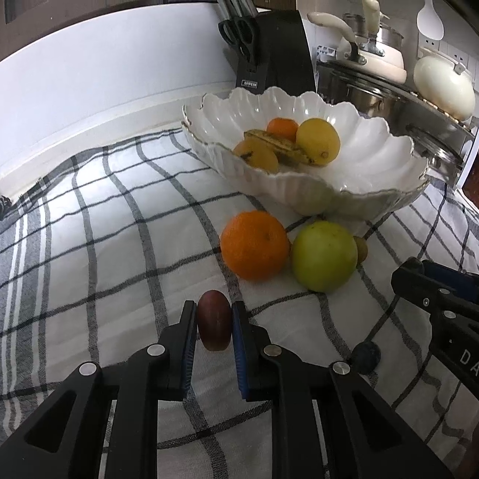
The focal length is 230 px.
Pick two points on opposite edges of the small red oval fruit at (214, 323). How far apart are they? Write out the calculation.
True size: about 3.4 cm
Endpoints: (214, 289), (214, 352)
Size in the image = 352 - 289 = 63 px
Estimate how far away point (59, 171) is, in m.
0.27
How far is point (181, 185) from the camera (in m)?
0.24
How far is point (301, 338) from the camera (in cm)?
13.0
